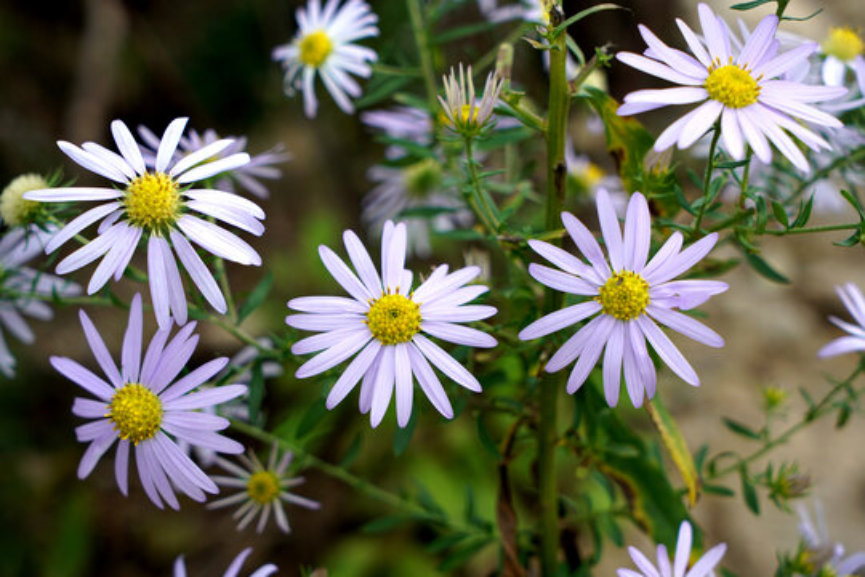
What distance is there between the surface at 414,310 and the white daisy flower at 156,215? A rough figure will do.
~4cm
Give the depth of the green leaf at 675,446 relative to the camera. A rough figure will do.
Maybe 19cm.
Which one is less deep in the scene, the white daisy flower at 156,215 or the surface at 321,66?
the white daisy flower at 156,215
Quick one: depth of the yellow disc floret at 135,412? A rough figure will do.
18cm.
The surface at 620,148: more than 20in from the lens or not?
No.
